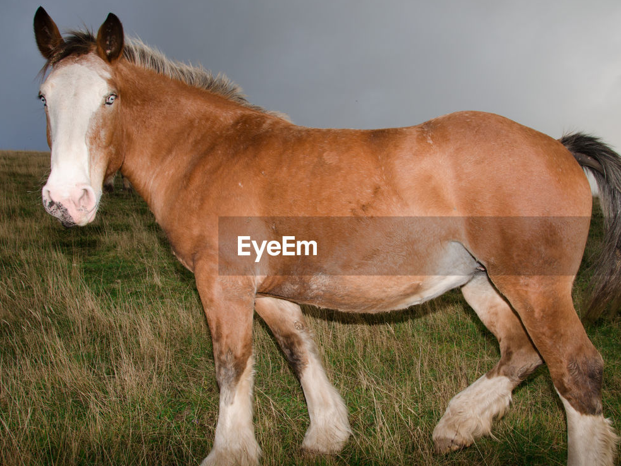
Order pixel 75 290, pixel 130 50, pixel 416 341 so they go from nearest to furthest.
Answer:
pixel 130 50 < pixel 416 341 < pixel 75 290

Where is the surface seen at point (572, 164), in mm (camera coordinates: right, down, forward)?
(1788, -466, 2830)

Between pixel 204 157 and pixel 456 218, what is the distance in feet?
6.32

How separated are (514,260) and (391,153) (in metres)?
1.07

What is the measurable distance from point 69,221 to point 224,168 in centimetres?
107

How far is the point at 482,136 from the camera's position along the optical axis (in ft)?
9.15

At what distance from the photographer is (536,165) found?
8.86 feet

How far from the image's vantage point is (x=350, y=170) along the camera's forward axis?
2.91m

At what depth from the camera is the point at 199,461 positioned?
3.26m

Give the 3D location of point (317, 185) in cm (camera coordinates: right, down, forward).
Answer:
(5, -32, 297)

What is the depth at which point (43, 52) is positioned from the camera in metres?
3.65

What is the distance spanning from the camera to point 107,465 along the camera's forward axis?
314cm

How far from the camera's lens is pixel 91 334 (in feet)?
17.6

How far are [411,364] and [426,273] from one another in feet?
7.02

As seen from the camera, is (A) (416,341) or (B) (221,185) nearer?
(B) (221,185)

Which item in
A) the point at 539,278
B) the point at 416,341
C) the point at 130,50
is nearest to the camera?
the point at 539,278

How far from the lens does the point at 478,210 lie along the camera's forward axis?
2699 mm

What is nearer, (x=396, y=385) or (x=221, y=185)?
(x=221, y=185)

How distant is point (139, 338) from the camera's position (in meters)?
5.04

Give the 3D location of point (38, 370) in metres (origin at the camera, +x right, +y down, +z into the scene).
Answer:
(-2.68, 1.37, 4.40)

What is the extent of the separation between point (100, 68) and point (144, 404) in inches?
109

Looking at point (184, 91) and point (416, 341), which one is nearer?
point (184, 91)

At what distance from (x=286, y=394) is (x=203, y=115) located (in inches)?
105
